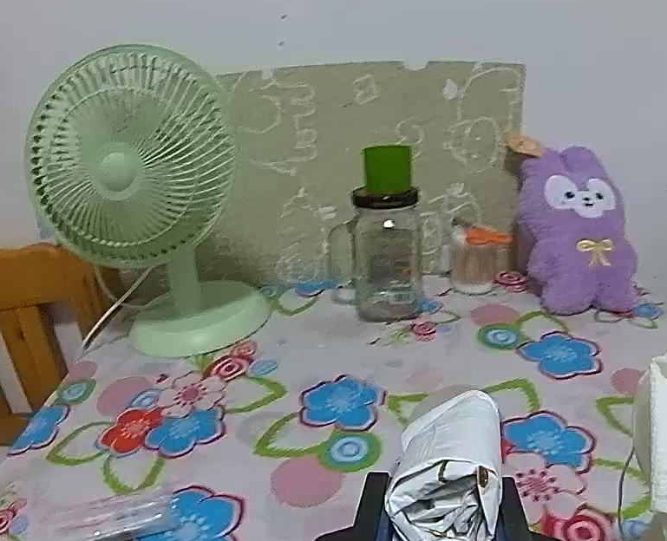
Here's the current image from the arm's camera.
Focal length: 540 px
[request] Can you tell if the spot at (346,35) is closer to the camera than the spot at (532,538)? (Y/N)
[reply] N
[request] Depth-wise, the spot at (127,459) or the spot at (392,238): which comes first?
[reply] the spot at (127,459)
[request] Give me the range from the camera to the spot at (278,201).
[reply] about 69.8 cm
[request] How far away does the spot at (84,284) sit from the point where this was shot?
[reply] about 69.5 cm
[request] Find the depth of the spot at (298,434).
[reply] about 41.2 cm
